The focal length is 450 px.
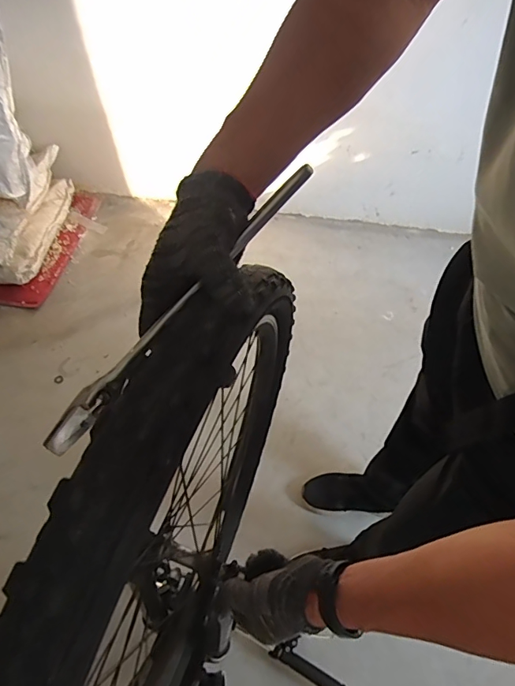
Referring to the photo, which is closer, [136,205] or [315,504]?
[315,504]

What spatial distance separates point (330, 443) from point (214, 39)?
4.464ft

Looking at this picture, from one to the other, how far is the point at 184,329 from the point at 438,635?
0.284m

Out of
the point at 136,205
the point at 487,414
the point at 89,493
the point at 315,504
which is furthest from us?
the point at 136,205

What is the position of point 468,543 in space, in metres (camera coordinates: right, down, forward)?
(0.152, 0.146, 0.327)

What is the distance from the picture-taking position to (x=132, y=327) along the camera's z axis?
4.816 ft

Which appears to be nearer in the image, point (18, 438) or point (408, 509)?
point (408, 509)

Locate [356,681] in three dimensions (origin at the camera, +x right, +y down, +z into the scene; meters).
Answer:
(0.223, 0.762, 1.002)

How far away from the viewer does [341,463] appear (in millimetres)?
1243

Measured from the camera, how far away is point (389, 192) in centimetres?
156.3

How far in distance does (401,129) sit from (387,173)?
15.1 cm

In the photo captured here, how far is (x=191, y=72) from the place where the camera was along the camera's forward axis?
161.4cm

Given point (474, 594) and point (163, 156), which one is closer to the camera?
point (474, 594)

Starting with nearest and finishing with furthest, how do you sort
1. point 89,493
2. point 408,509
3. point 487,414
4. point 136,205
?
point 89,493
point 487,414
point 408,509
point 136,205

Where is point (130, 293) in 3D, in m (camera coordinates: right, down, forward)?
(-0.433, -0.167, 1.517)

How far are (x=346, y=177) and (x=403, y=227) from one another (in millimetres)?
313

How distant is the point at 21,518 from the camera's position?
3.726ft

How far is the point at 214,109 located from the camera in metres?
1.768

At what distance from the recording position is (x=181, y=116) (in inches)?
68.66

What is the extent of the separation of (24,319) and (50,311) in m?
0.081

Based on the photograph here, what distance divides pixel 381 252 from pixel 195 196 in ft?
4.628

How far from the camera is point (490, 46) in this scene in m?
1.256

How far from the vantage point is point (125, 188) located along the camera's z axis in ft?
6.189
